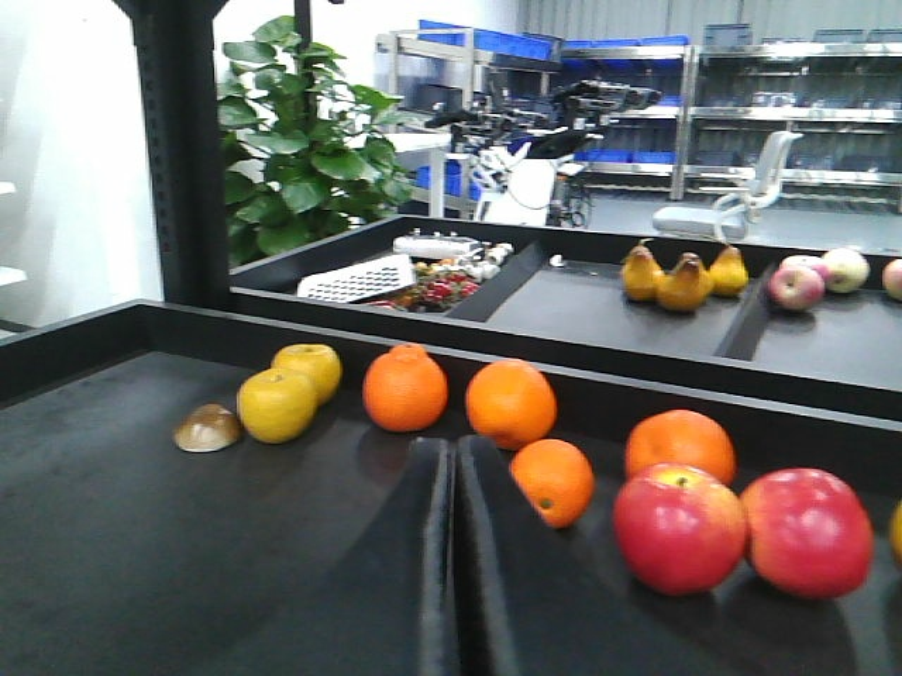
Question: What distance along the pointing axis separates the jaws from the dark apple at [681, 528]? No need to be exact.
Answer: approx. 0.30 m

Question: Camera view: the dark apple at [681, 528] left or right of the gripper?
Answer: right

